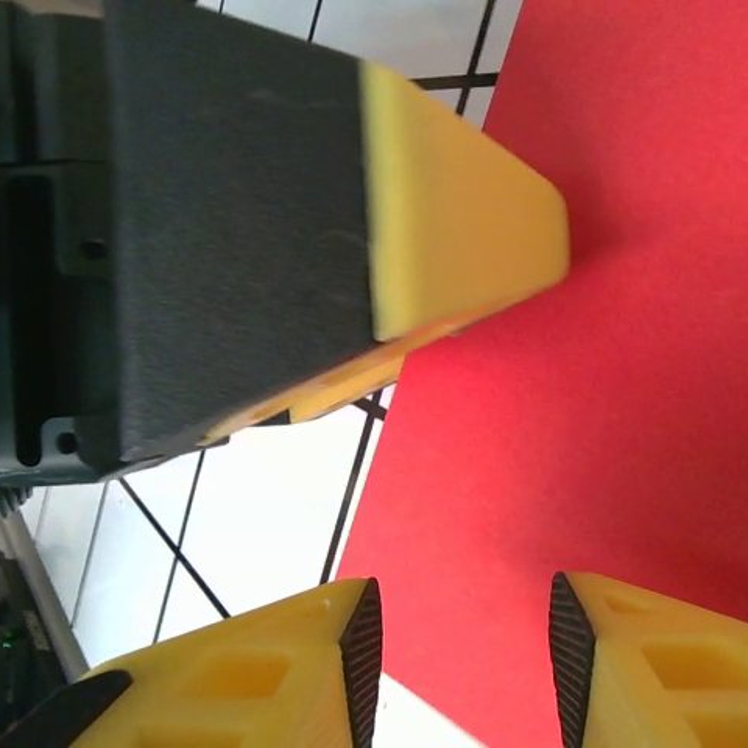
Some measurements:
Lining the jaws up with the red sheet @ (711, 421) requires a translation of two inches right and one inch up.
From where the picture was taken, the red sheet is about four inches away.
